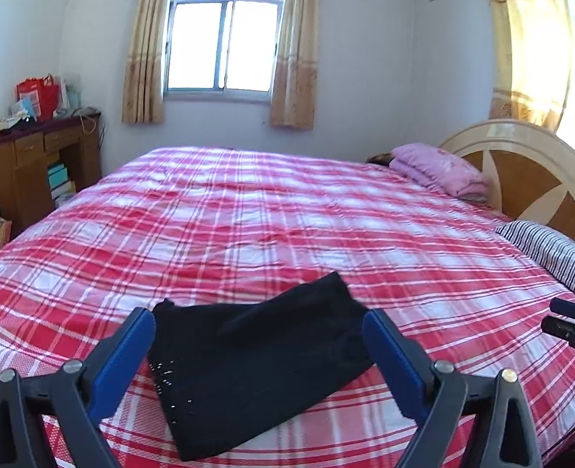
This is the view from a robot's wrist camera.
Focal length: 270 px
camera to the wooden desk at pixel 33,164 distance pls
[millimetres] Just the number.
1062
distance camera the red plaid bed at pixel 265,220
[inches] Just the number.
24.7
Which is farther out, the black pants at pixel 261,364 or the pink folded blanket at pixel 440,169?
pink folded blanket
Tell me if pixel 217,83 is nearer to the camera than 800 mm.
No
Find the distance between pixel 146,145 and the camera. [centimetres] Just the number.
205.8
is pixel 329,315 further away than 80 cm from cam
No
